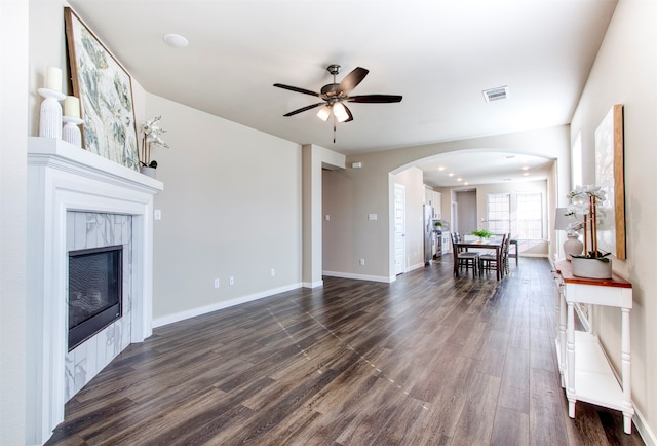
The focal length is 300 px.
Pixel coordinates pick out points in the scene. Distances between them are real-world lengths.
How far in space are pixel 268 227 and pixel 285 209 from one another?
21.8 inches

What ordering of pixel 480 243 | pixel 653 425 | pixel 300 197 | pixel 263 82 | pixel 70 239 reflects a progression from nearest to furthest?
1. pixel 653 425
2. pixel 70 239
3. pixel 263 82
4. pixel 300 197
5. pixel 480 243

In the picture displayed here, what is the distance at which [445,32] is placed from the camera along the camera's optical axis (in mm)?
2438

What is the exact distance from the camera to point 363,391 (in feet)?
7.26

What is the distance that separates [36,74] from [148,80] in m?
1.43

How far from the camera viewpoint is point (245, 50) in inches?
106

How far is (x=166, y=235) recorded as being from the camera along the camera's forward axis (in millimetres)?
3682

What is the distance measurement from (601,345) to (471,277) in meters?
4.18

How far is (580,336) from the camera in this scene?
274 cm

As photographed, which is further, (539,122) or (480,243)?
(480,243)

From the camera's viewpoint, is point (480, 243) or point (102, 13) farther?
point (480, 243)

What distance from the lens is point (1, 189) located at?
1.13m

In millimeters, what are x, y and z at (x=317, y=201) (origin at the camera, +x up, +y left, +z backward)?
(410, 210, -5914)

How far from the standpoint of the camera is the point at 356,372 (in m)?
2.49

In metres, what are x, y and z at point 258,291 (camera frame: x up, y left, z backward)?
(-1.11, 1.15, -4.95)

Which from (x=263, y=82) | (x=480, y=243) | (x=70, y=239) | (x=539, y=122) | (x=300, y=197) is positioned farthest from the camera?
(x=480, y=243)

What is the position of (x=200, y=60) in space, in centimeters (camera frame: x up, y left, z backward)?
(153, 120, -286)

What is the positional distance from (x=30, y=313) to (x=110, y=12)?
2.13 m

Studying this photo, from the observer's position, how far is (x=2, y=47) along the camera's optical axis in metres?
1.13

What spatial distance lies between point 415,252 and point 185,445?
24.1 feet

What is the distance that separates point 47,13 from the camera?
202cm

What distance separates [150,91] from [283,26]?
208 cm
